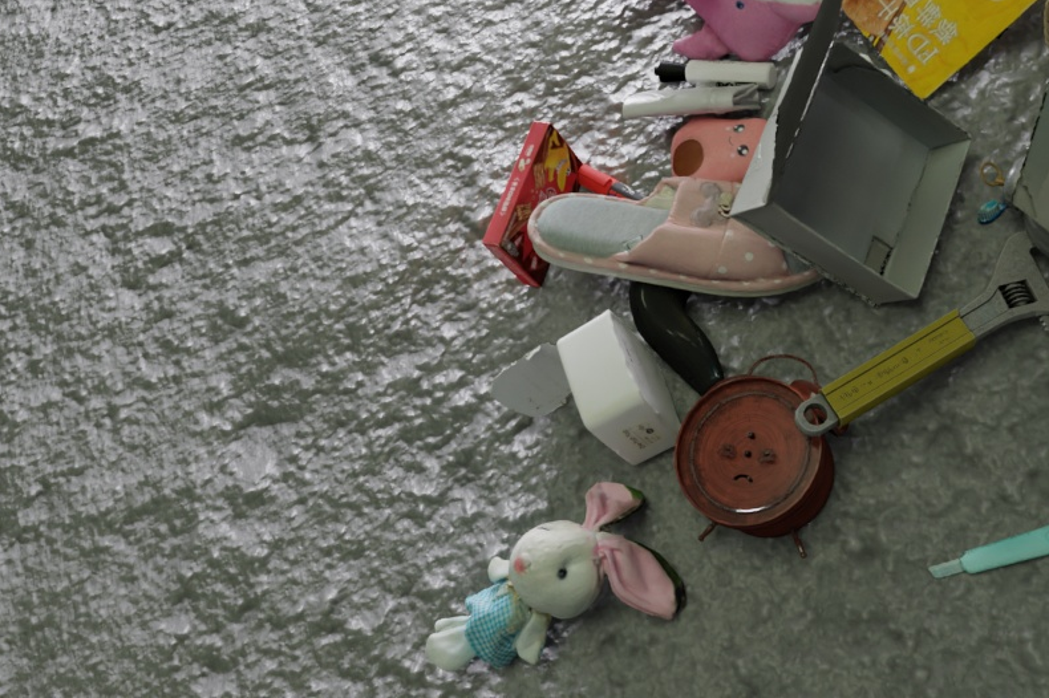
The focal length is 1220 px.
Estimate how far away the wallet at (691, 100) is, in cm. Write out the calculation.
Edge pixels: (621, 104), (762, 97)
Real size across the view: about 13.3 cm
Size in the image = sqrt((762 - 621)^2 + (104 - 97)^2) = 141 px
Depth = focal length * real size / size in the image = 1220 * 13.3 / 141 = 115.1 cm
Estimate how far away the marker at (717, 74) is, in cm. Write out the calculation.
Edge pixels: (654, 69), (778, 76)
Real size across the view: about 12.1 cm
Size in the image = sqrt((778 - 654)^2 + (76 - 69)^2) = 124 px
Depth = focal length * real size / size in the image = 1220 * 12.1 / 124 = 119.0 cm
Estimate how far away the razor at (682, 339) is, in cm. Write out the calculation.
Edge pixels: (645, 283), (699, 395)
Real size across the view: about 10.8 cm
Size in the image = sqrt((699 - 645)^2 + (395 - 283)^2) = 124 px
Depth = focal length * real size / size in the image = 1220 * 10.8 / 124 = 106.3 cm
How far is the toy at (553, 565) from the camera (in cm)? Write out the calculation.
Edge pixels: (426, 659), (679, 577)
Real size across the view: about 20.9 cm
Size in the image = sqrt((679 - 426)^2 + (659 - 577)^2) = 266 px
Depth = focal length * real size / size in the image = 1220 * 20.9 / 266 = 95.9 cm
